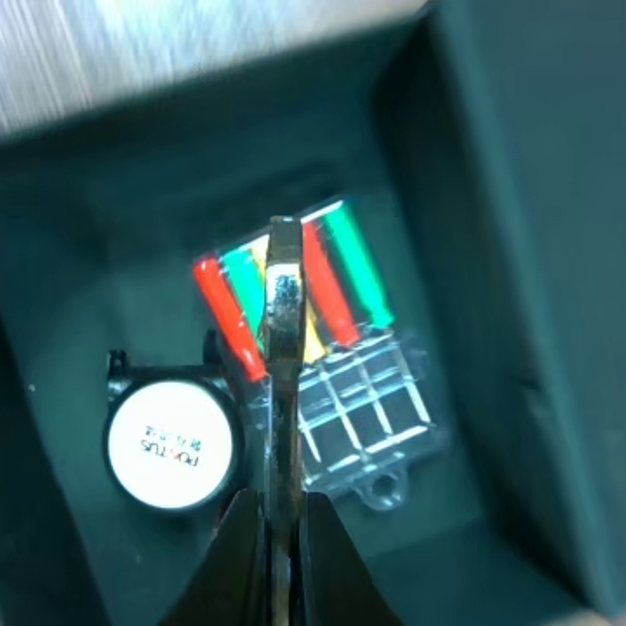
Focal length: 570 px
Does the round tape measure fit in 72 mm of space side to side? Yes.
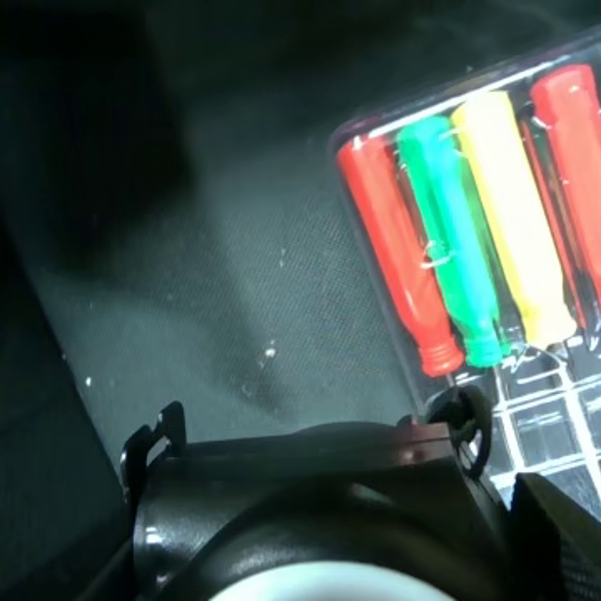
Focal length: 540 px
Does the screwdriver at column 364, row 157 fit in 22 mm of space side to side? Yes.
